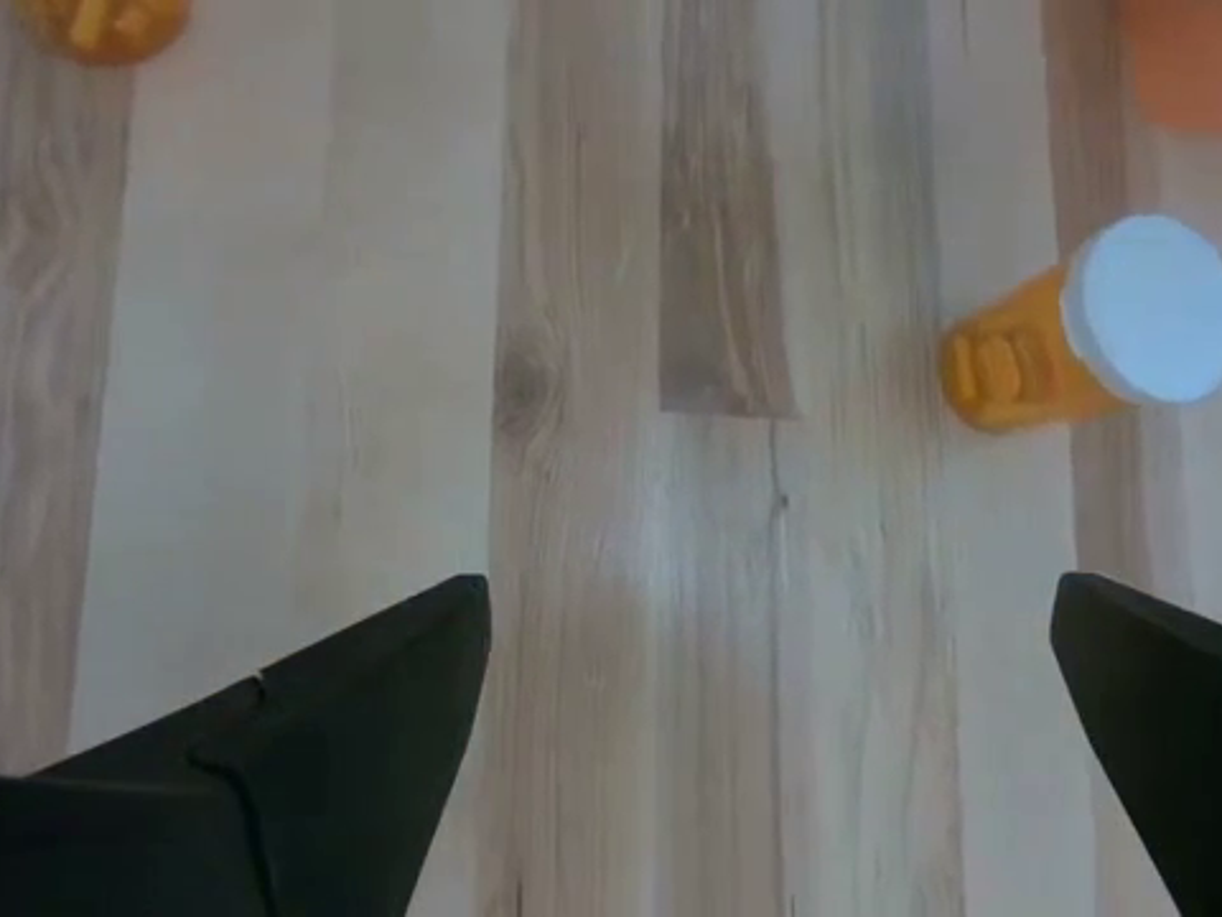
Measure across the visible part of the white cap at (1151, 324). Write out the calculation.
Physical size ≈ 4.5 cm
Opposite edges: (1151, 217), (1151, 401)
Apparent size = 401 - 217 = 184 px
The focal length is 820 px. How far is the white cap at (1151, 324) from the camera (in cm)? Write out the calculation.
Distance = focal length × physical size / apparent size = 820 × 4.5 / 184 = 20.1 cm
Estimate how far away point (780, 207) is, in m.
0.24
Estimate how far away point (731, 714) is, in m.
0.22
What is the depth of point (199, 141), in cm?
20.3
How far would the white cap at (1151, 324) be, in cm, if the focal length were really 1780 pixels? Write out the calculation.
Distance = focal length × physical size / apparent size = 1780 × 4.5 / 184 = 43.5 cm
